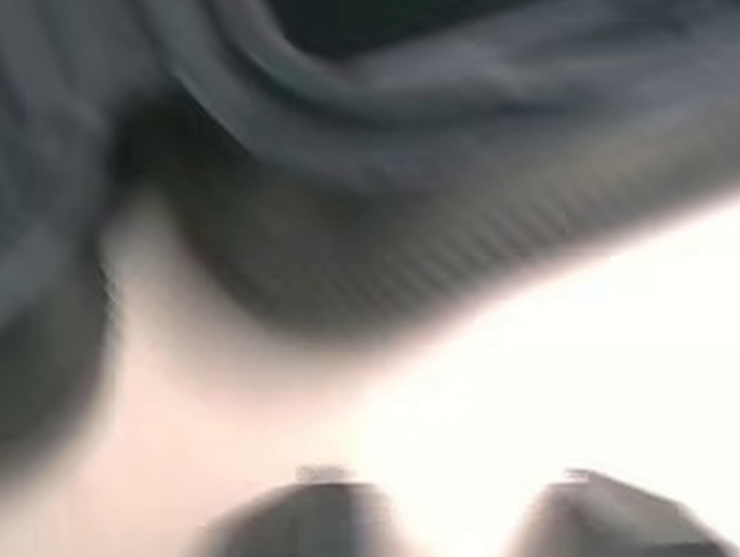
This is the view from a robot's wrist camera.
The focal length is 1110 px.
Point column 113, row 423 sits 4 in from the camera.
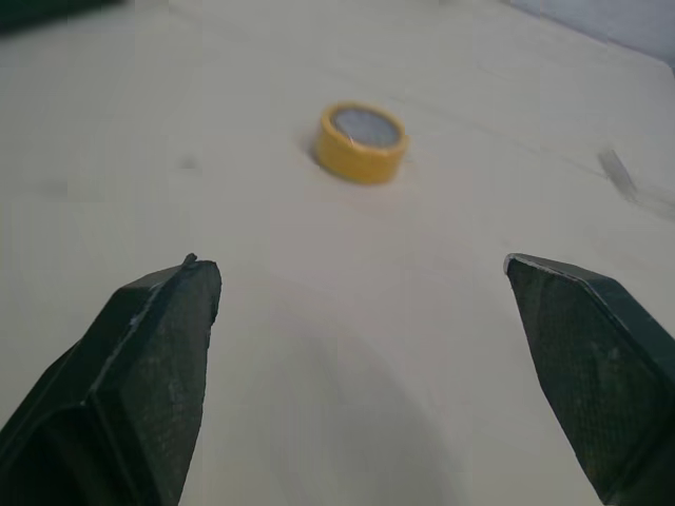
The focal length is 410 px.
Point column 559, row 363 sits 3 in from the camera.
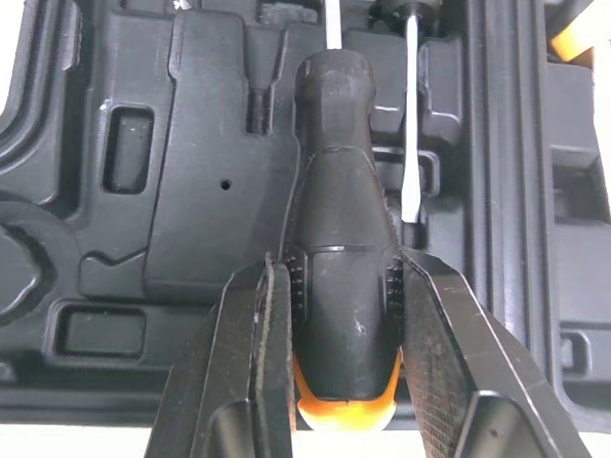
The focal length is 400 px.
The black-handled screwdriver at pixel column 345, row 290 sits 3 in from the camera.
